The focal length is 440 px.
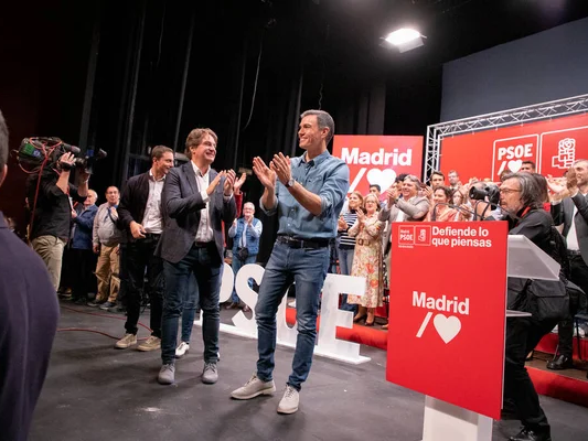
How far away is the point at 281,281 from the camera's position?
2.65 m

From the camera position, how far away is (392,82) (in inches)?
392

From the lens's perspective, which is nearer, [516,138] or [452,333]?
[452,333]

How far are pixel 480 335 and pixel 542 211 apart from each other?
3.75ft

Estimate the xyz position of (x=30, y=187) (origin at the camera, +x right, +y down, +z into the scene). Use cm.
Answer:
(-216, -27, 355)

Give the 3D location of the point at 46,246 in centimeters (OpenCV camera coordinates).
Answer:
(-195, 20, 341)

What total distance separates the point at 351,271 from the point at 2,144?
4822mm

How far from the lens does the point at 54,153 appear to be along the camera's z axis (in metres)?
3.21

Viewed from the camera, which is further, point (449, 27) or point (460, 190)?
point (449, 27)

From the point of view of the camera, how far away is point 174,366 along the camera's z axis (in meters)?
3.14

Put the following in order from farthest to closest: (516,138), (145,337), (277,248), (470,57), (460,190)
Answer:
(470,57), (516,138), (460,190), (145,337), (277,248)

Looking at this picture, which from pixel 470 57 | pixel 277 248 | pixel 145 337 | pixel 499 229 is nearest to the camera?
pixel 499 229

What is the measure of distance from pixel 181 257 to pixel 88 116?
4.01 m

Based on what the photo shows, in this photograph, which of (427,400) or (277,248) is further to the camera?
(277,248)

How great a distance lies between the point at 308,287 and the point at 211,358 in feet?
3.14

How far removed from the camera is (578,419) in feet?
9.06

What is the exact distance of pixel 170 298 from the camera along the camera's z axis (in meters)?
2.86

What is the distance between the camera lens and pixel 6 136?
0.87 metres

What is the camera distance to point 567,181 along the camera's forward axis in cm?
368

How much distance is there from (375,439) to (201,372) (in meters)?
1.44

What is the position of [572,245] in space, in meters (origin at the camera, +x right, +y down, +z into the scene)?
(2.40, 0.21, 3.87)

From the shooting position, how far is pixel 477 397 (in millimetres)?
1606

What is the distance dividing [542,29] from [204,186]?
7.49 meters
